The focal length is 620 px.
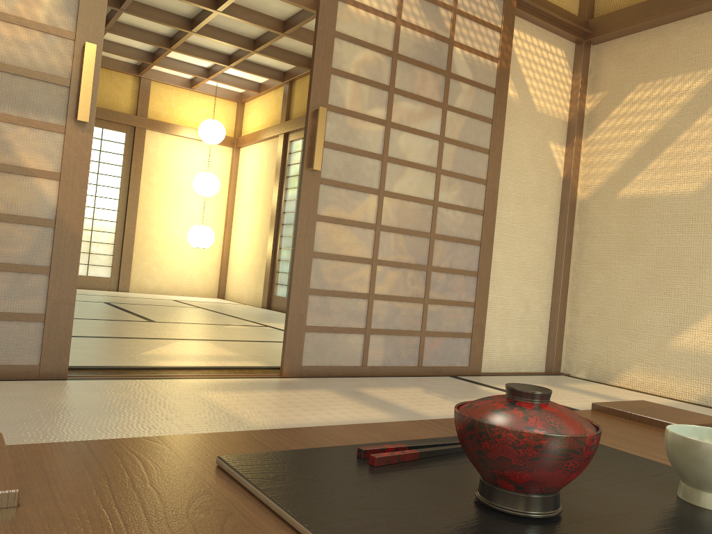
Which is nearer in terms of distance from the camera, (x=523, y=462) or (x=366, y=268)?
(x=523, y=462)

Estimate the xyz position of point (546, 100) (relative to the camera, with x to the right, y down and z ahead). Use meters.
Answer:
(1.25, -1.09, 4.04)

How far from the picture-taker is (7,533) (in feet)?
1.09

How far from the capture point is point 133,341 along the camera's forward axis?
359 centimetres

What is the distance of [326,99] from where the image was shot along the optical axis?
298 cm

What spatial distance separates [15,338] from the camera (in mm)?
2295

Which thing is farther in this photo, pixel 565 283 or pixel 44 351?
pixel 565 283

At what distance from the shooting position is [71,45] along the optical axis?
2.36 metres

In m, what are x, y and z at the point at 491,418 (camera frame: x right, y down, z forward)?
(0.09, 0.10, 0.41)

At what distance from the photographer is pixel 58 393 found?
6.91 feet

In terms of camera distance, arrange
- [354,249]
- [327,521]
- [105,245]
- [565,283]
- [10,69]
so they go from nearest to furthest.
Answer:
[327,521], [10,69], [354,249], [565,283], [105,245]

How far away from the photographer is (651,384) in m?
3.63

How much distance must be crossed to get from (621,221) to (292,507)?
12.9 feet

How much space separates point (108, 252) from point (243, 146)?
2.37 m

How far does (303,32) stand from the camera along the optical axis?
6413 millimetres

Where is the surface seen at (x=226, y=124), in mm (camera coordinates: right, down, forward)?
(-1894, -2087, 9007)

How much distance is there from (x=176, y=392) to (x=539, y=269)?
2609mm

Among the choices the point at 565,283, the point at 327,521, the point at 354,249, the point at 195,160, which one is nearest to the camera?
the point at 327,521

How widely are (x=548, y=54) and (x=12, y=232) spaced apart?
10.9ft

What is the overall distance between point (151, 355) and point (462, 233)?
181 centimetres

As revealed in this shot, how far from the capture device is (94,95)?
2403 mm

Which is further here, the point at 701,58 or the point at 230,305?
the point at 230,305

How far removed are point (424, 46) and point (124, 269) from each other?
242 inches
